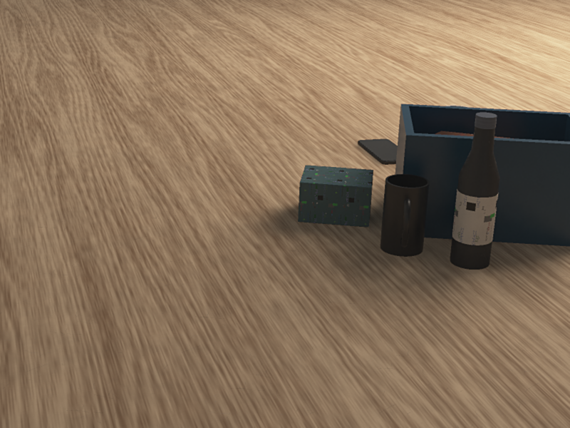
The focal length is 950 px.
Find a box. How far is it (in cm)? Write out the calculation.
Pixel: (335, 195)
Edges: (299, 193), (370, 198)
Apparent size = sqrt((370 - 299)^2 + (198 - 193)^2) = 71 px
Real size ≈ 11.7 cm
Depth = focal length * real size / apparent size = 950 * 11.7 / 71 = 156.5 cm
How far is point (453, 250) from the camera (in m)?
1.430
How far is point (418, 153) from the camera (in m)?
1.483
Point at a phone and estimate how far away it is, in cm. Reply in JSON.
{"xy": [380, 150], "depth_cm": 195.2}
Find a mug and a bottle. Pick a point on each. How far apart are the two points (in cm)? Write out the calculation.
Mug: at (404, 215), depth ≈ 140.0 cm
Bottle: at (477, 199), depth ≈ 137.9 cm
Offset across the image ≈ 10.6 cm
Depth offset = 140.0 - 137.9 = 2.1 cm
Total distance = sqrt(offset across the image^2 + depth offset^2) = sqrt(10.6^2 + 2.1^2) = 10.8 cm
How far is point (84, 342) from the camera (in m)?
1.168
